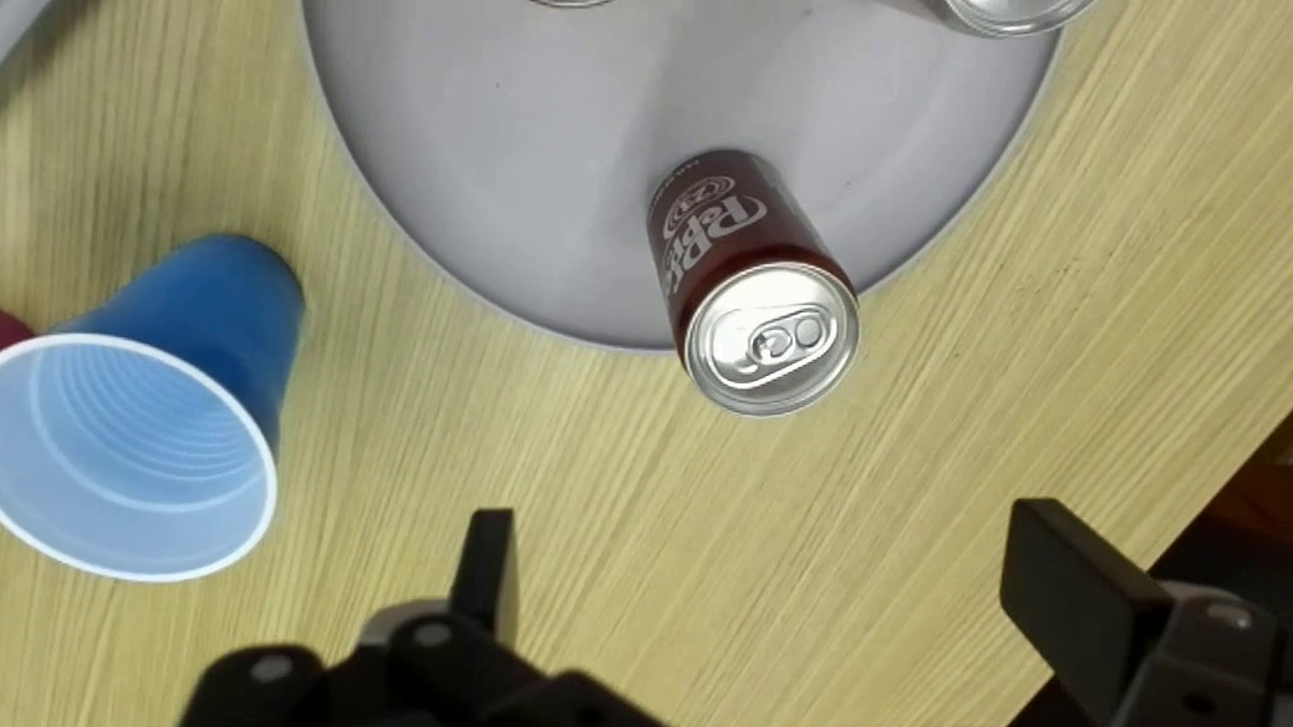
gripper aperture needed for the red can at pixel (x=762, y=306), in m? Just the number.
0.053

